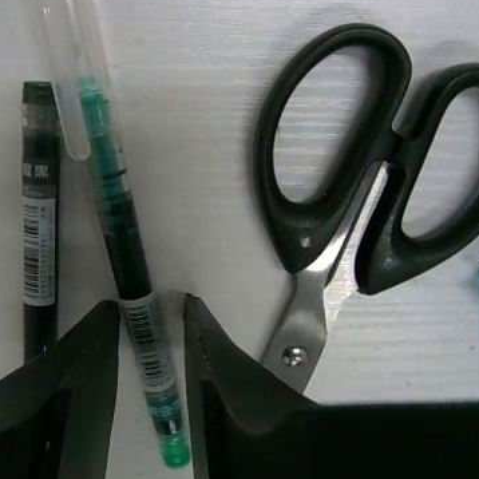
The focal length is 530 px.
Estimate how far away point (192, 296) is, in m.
0.147
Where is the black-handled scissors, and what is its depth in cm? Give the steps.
Position in the image: (311, 230)
Edge pixels: (271, 89), (430, 266)
Apparent size = √((430 - 271)² + (266 - 89)²) = 238 px
Physical size ≈ 6.2 cm
Distance = focal length · physical size / apparent size = 530 · 6.2 / 238 = 13.8 cm
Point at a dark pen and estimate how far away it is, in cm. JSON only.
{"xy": [40, 127], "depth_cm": 12.8}
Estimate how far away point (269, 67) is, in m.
0.128
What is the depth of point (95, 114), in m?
0.130
